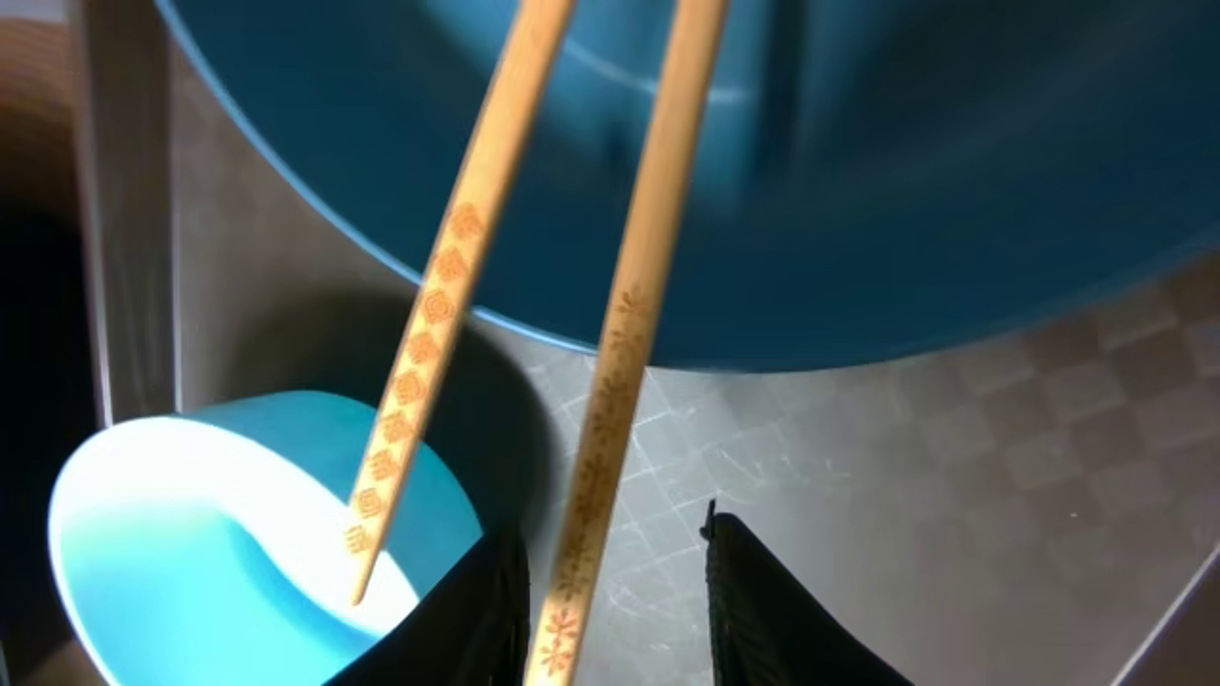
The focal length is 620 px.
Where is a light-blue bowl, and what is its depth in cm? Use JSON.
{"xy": [212, 515], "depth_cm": 19.8}
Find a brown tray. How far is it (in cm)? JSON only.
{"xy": [915, 498], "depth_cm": 14.3}
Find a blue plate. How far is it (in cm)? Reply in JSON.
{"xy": [915, 153], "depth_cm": 11.4}
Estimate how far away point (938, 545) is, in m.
0.14
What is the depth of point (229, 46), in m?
0.11
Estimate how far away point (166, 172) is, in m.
0.18
